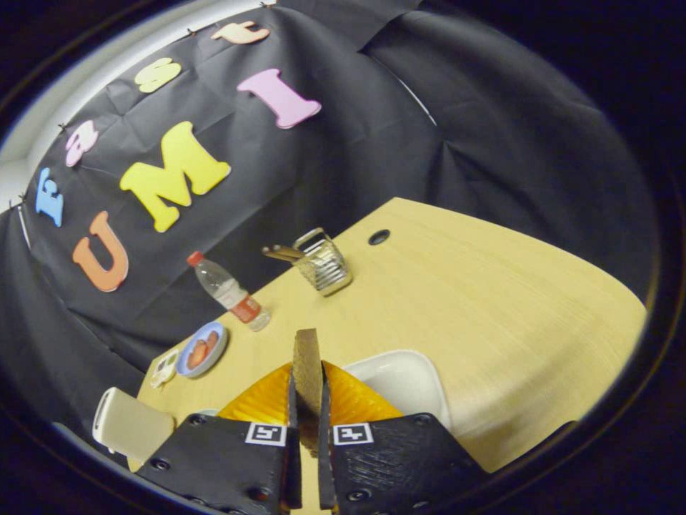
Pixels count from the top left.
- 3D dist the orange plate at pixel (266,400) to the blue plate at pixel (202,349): 51.6 centimetres
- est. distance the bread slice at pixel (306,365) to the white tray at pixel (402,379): 15.1 centimetres
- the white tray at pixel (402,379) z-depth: 21.1 centimetres
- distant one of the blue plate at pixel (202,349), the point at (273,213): the point at (273,213)
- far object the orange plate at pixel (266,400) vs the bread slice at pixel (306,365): the bread slice
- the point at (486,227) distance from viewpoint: 36.6 centimetres
